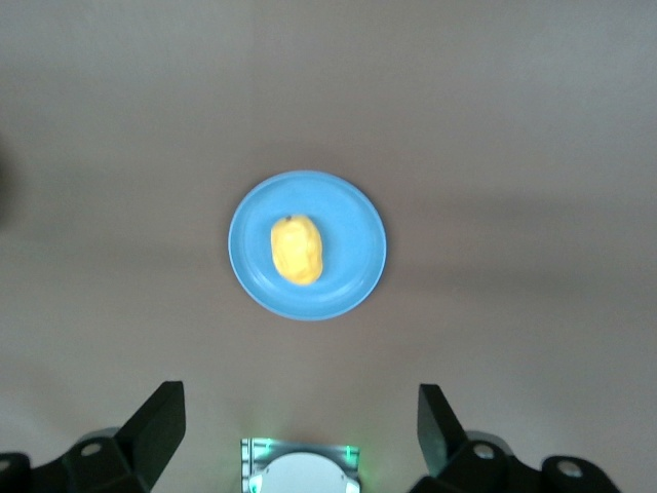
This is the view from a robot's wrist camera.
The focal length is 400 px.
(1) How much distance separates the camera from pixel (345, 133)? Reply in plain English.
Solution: 46.7 centimeters or so.
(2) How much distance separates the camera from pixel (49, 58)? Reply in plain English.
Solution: 45.0 centimeters or so.
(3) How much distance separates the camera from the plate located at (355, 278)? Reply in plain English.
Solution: 52.5 centimeters or so.
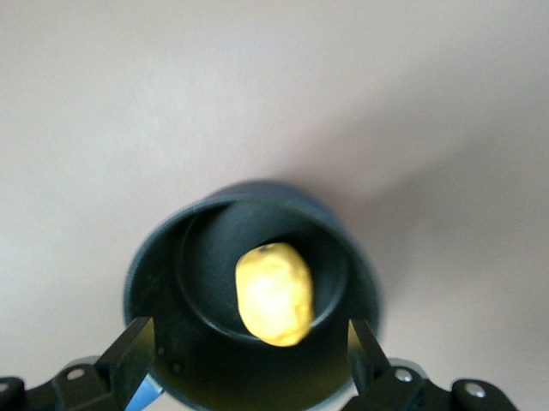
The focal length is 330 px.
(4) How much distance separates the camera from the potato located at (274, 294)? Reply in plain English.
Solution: 24.3 centimeters or so.
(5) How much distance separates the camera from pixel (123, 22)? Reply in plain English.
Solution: 25.6 centimeters or so.
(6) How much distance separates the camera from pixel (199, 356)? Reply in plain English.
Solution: 27.0 centimeters or so.
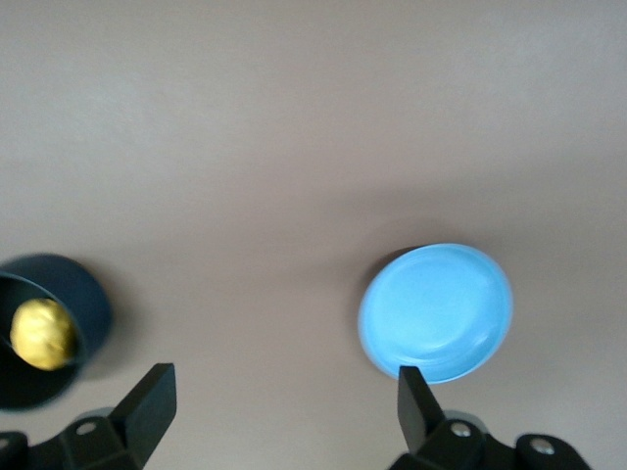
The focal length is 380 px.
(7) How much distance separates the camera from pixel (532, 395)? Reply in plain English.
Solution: 55.8 centimeters or so.
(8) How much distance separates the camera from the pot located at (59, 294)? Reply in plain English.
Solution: 40.6 centimeters or so.
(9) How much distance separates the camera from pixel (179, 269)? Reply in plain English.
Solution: 48.3 centimeters or so.
